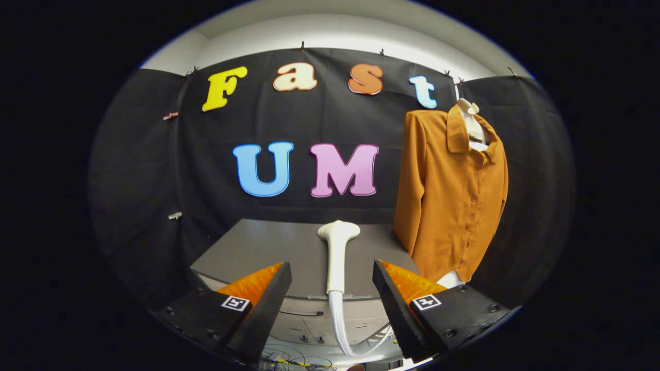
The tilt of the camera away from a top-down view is 73 deg.
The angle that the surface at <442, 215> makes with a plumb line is 9 deg.
